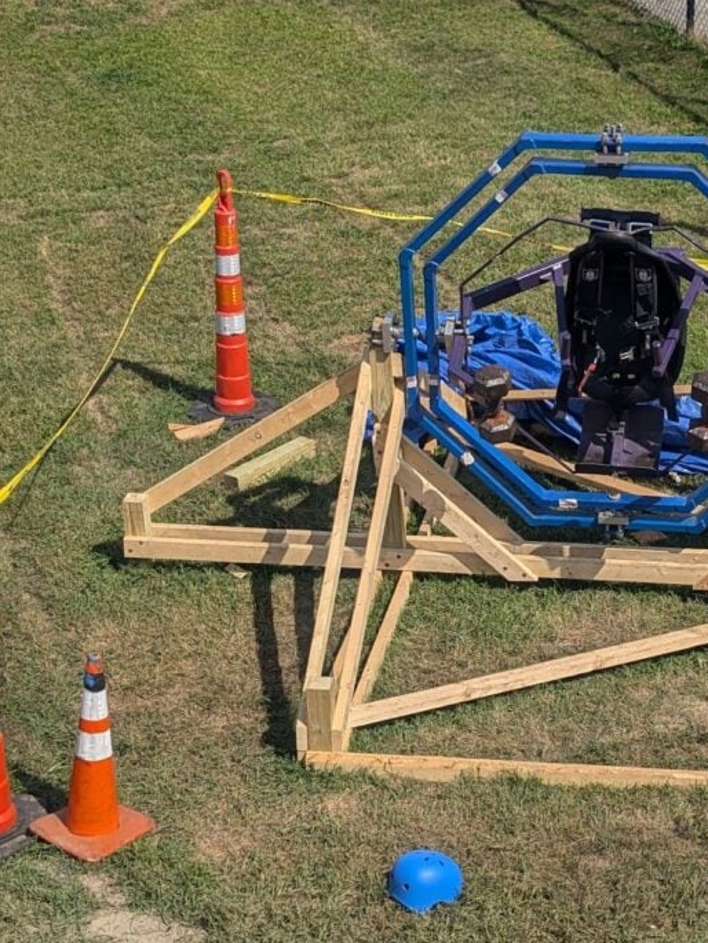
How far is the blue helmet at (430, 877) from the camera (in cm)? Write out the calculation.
Edge pixels: (387, 881), (464, 881)
Physical size ≈ 28.2 cm
Size in the image = 464 - 387 = 77 px
Focal length ≈ 1920 px
Depth = focal length * physical size / size in the image = 1920 * 28.2 / 77 = 703.2 cm
